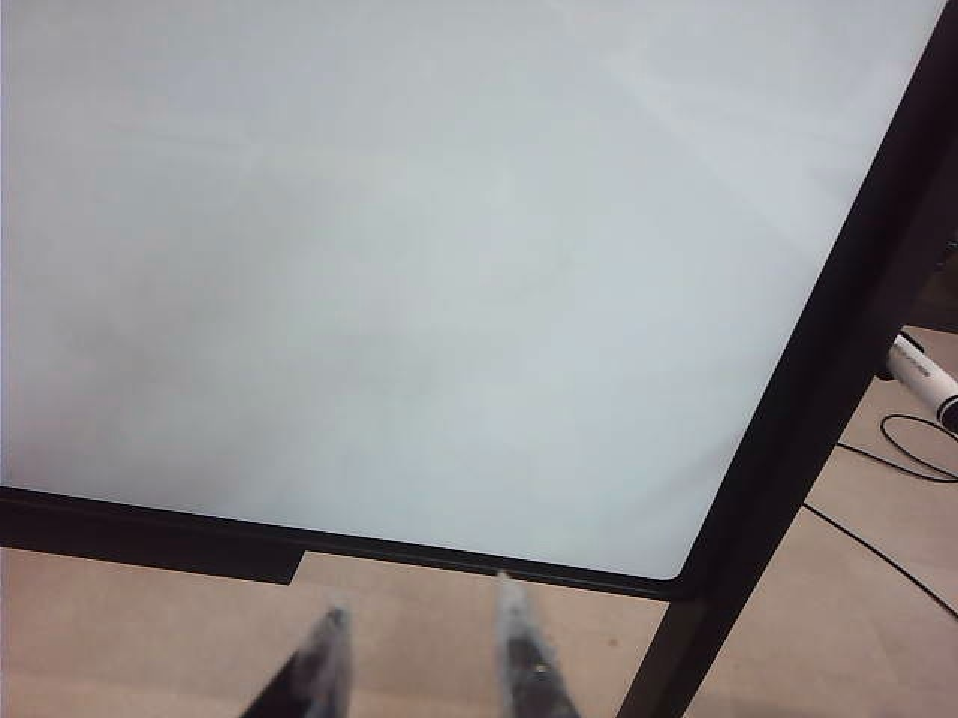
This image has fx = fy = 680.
Operator: closer to the fingers: the slim white pen located at <922, 376> or the whiteboard located at <373, 255>
Robot: the whiteboard
